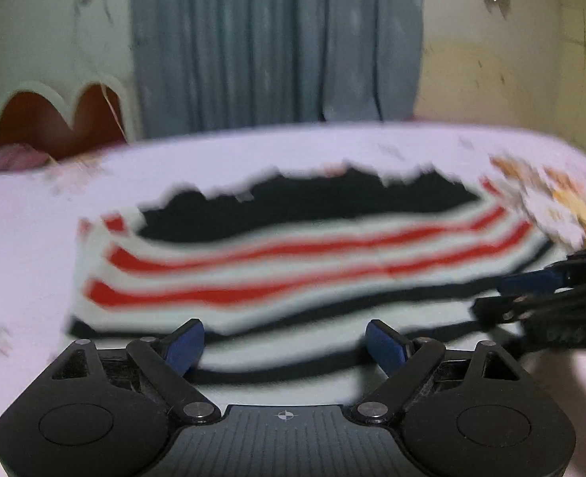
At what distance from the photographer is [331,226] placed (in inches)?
10.25

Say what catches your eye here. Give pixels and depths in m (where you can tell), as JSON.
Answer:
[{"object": "scalloped headboard", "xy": [60, 113], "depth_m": 1.136}, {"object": "striped garment", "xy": [286, 264], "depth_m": 0.219}, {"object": "grey-blue curtain", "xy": [278, 49], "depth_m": 1.261}, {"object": "bed sheet", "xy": [28, 236]}]

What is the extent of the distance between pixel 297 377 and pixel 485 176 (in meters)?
0.42

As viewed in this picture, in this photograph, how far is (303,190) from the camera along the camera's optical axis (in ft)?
1.04

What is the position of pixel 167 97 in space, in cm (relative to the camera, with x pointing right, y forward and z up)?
(-61.5, 126.4, 70.5)

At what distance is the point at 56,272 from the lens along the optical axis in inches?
7.59

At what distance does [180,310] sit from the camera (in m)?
0.18

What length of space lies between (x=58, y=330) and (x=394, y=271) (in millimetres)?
243

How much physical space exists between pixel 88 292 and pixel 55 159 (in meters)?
1.64

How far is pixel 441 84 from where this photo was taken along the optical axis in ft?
4.96

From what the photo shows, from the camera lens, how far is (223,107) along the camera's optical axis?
1.36m

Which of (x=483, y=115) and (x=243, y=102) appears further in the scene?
(x=483, y=115)

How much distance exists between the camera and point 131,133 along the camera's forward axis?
132.6 centimetres

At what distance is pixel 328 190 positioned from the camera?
12.45 inches

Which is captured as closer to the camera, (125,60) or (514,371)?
(514,371)

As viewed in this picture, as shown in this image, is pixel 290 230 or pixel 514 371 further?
pixel 290 230

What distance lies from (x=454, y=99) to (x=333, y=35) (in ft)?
3.01

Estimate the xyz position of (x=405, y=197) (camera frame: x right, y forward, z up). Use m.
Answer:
(0.123, 0.308, 0.046)
